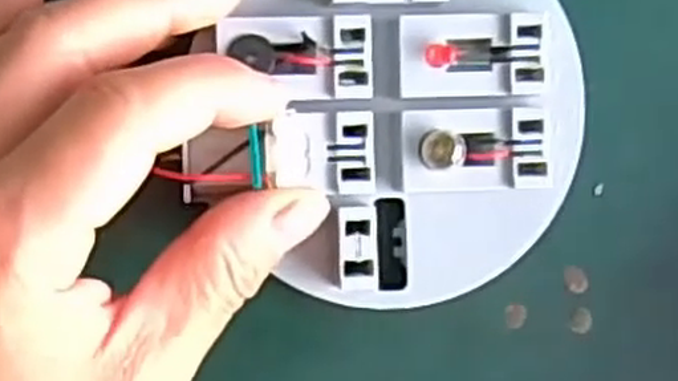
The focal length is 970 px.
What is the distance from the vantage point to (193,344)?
0.733 ft

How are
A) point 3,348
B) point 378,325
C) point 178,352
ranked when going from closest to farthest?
1. point 3,348
2. point 178,352
3. point 378,325

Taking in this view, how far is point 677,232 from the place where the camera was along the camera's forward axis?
27.8cm

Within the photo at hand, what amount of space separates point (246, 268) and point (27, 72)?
67 millimetres

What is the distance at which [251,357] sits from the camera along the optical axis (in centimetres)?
26.4

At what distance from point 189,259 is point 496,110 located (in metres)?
0.09

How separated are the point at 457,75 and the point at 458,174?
1.00 inches

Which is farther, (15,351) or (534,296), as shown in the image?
(534,296)

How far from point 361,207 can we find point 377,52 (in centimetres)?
4.0

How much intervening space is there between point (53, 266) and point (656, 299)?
0.17m

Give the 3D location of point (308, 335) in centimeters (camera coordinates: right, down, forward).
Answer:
(-0.8, 4.0, 26.6)

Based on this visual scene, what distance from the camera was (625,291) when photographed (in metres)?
0.28

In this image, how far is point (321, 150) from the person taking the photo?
24.4 cm

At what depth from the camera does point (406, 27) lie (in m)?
0.25

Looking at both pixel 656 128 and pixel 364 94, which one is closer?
pixel 364 94

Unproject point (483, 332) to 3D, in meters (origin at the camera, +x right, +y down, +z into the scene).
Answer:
(0.040, 0.039, 0.272)

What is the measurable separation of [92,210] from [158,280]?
30mm

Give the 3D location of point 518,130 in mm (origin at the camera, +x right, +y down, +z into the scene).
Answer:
(45, -15, 249)

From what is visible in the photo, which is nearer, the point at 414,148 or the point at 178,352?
the point at 178,352

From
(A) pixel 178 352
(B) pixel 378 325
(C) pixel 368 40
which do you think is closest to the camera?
(A) pixel 178 352

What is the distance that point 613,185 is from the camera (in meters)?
0.28

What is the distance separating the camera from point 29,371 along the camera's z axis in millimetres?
195

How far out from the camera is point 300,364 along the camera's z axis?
0.875 feet
